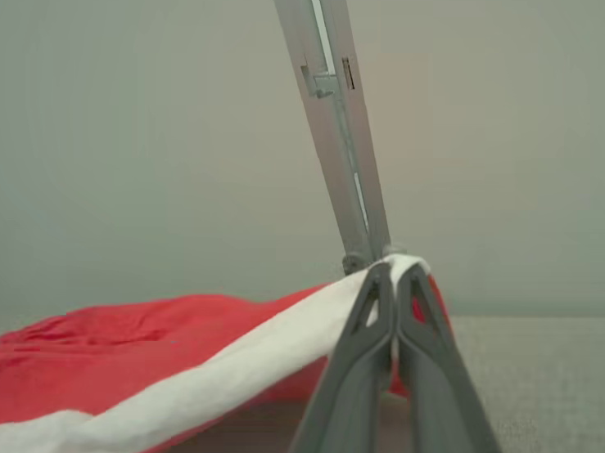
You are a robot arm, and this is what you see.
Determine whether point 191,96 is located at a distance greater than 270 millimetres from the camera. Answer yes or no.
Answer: Yes.
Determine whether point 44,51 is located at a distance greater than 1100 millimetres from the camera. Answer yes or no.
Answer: No.
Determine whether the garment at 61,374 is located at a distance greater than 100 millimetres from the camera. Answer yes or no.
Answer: Yes.
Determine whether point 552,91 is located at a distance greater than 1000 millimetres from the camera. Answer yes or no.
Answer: No.
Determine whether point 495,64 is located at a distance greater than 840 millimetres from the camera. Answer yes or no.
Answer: No.
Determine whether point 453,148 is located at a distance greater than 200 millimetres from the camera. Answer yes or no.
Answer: Yes.
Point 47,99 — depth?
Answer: About 642 millimetres.
